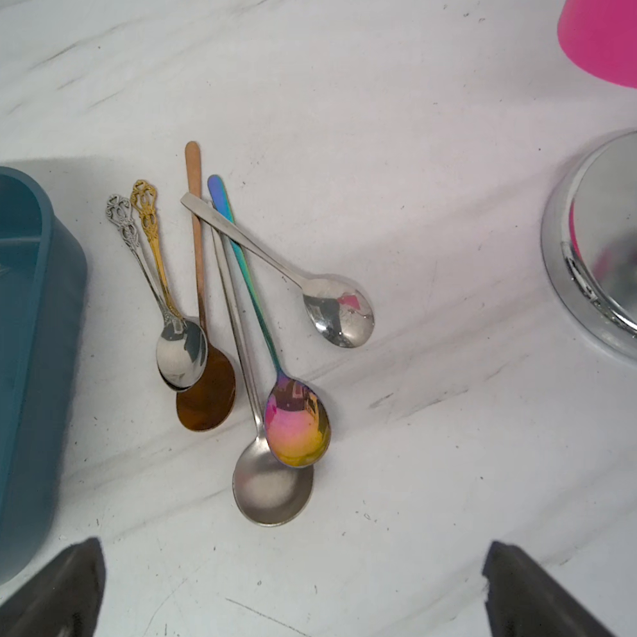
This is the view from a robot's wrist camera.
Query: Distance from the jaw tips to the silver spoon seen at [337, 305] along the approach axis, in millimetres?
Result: 199 mm.
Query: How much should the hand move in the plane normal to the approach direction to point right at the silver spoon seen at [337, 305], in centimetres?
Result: 2.7 cm right, 3.0 cm down.
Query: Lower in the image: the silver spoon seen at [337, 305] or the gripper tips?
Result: The gripper tips.
